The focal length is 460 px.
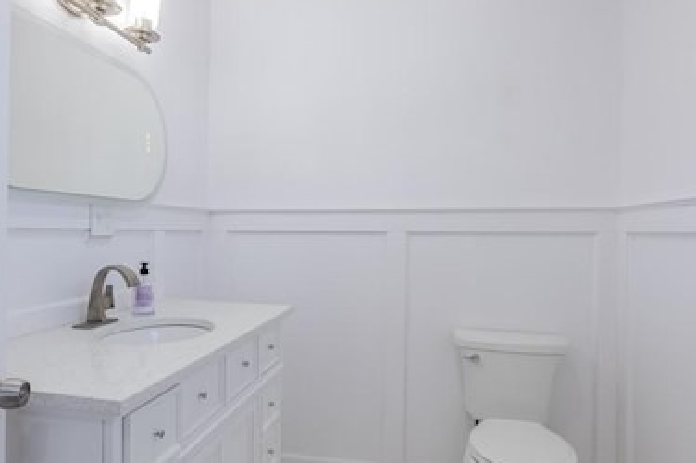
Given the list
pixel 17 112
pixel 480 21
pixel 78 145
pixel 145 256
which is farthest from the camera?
pixel 480 21

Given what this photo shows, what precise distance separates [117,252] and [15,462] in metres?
0.87

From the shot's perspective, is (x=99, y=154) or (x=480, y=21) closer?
(x=99, y=154)

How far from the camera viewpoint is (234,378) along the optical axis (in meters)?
1.28

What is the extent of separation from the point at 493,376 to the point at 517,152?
0.95 m

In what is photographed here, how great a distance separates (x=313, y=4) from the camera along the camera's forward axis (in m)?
2.18

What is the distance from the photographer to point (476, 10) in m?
2.08

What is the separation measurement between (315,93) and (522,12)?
3.12 feet

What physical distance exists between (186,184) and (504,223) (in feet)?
4.66

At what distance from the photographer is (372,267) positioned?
2125 millimetres

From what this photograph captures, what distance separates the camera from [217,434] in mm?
1175

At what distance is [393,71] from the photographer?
6.95 feet

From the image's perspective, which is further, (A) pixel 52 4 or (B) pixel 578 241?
(B) pixel 578 241

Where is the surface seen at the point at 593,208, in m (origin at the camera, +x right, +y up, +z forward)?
(1.00, 0.09, 1.99)

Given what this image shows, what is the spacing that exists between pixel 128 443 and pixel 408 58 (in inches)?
73.7

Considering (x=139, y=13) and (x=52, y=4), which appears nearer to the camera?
(x=52, y=4)

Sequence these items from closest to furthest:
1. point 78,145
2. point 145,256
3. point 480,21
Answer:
1. point 78,145
2. point 145,256
3. point 480,21

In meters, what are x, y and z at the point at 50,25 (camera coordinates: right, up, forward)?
(-0.85, 0.59, 1.26)

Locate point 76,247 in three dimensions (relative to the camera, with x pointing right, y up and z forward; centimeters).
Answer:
(-87, -5, 139)

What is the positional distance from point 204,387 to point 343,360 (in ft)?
3.61

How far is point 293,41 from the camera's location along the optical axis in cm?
219

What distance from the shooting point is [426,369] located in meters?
2.08

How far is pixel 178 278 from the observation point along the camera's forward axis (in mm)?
1982
